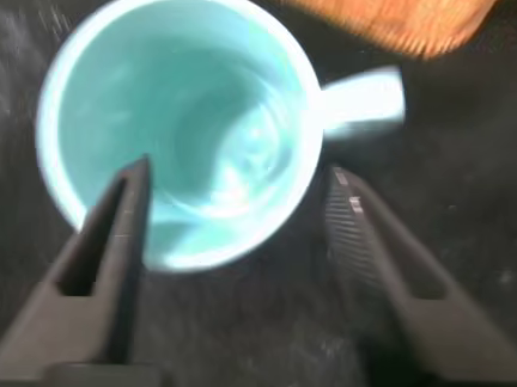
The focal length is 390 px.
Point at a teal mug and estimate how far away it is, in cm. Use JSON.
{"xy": [182, 84], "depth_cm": 15.1}
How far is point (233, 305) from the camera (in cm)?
19.7
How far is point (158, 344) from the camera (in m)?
0.204
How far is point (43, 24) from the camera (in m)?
0.228
